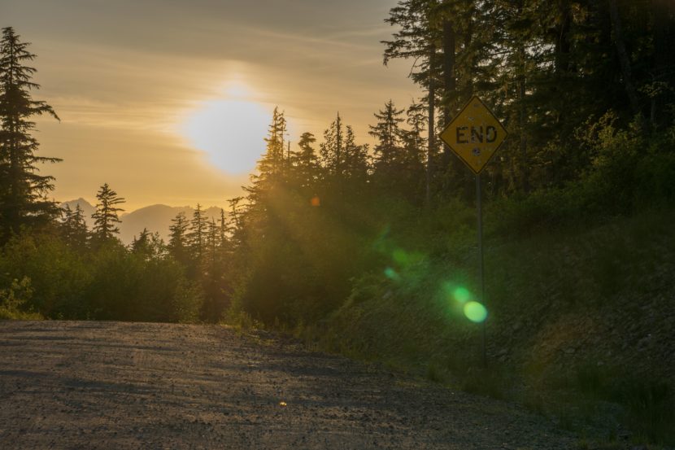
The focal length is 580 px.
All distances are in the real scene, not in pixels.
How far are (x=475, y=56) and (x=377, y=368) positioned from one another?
20.2m

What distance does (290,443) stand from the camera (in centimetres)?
591

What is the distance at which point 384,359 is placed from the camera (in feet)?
45.4

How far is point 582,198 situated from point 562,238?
5.78 ft

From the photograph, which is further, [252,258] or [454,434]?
[252,258]

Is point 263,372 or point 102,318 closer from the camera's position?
point 263,372

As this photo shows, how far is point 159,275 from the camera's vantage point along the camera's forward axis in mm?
37062

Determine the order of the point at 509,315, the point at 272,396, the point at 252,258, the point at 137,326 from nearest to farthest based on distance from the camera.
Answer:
the point at 272,396 < the point at 509,315 < the point at 137,326 < the point at 252,258

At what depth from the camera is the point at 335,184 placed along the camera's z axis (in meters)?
36.5

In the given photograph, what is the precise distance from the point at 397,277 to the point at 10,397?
14488 mm

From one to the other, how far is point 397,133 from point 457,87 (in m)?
41.3

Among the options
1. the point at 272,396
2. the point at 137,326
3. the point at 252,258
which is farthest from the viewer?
the point at 252,258

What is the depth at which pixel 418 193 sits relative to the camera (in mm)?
48750

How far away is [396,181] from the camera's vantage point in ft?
165

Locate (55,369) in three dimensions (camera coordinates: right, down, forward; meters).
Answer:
(-4.49, 2.31, 9.23)

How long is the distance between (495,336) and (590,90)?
1161 cm

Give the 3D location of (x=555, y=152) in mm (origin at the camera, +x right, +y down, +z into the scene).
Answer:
(8714, -2899, 23203)

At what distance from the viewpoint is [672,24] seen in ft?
65.0

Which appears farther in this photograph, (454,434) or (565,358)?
(565,358)

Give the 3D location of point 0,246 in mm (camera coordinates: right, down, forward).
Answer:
(-24369, 1529, 41875)

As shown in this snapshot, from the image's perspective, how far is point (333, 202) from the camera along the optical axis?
33375mm

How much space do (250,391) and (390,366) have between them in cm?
450

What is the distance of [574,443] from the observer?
21.4ft
